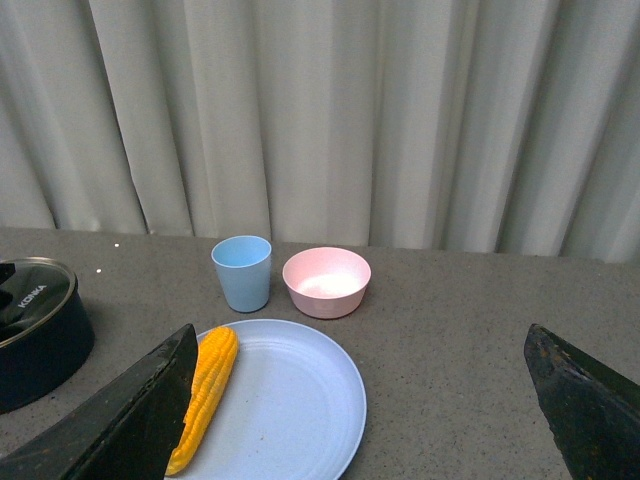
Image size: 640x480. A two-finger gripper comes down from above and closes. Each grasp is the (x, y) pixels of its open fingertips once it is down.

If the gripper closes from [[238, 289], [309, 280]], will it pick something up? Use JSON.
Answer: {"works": false, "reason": "finger_hits_object"}

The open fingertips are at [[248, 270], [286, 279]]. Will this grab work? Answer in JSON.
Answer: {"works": true}

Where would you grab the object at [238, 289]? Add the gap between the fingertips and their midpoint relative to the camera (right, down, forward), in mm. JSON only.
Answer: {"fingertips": [[209, 286], [280, 277]], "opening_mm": 90, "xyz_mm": [-95, 47, 509]}

